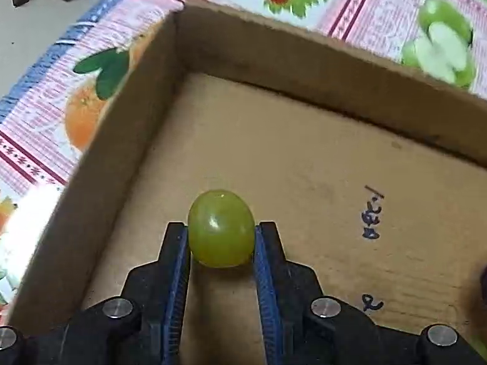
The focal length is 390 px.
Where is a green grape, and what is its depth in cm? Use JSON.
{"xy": [220, 220], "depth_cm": 11.2}
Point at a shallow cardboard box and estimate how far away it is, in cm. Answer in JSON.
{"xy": [296, 121], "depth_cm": 16.9}
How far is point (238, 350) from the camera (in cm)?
12.1
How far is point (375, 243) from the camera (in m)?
0.143
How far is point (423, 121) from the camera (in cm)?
15.7
